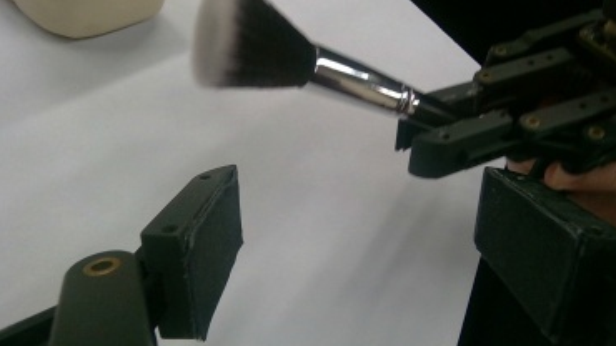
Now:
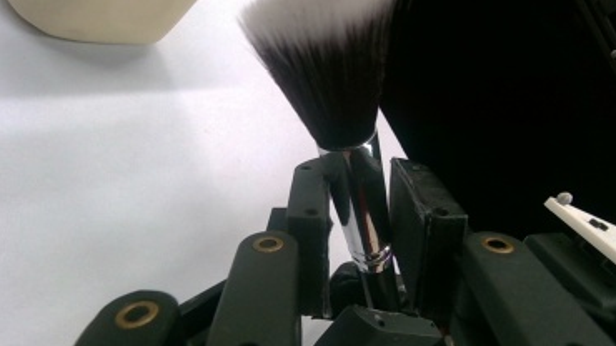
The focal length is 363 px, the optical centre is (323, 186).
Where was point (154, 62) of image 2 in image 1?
[165, 29]
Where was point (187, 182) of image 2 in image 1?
[229, 124]
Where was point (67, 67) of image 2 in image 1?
[99, 60]
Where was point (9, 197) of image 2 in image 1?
[99, 173]
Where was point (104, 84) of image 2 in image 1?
[132, 64]
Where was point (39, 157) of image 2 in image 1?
[107, 138]
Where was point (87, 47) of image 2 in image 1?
[108, 37]
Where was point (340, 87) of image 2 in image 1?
moved
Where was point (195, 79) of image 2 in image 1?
hidden
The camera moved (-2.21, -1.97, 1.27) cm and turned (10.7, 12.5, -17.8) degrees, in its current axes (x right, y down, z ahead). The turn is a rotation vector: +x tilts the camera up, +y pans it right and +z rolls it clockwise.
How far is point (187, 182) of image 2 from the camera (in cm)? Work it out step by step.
In image 1: (229, 124)
Lens distortion: small
Without the rotation = (229, 124) rotated by (-10.7, -12.5, 17.8) degrees = (157, 150)
Disparity in y = 150 − 182 = -32 px
Pixels from centre = 150 − 186 = -36 px
Depth = (focal length × move down − pixels from centre × move ahead) ÷ disparity = (363 × (-1.97) − (-36) × 1.27) ÷ (-32) = (-715.11 − (-45.72)) ÷ (-32) = -669.39 ÷ (-32) = 20.9 cm
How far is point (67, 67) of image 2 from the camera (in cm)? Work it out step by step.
In image 1: (99, 60)
Lens distortion: small
Without the rotation = (99, 60) rotated by (-10.7, -12.5, 17.8) degrees = (41, 38)
Disparity in y = 38 − 67 = -29 px
Pixels from centre = 38 − 186 = -148 px
Depth = (focal length × move down − pixels from centre × move ahead) ÷ disparity = (363 × (-1.97) − (-148) × 1.27) ÷ (-29) = (-715.11 − (-187.96)) ÷ (-29) = -527.15 ÷ (-29) = 18.2 cm
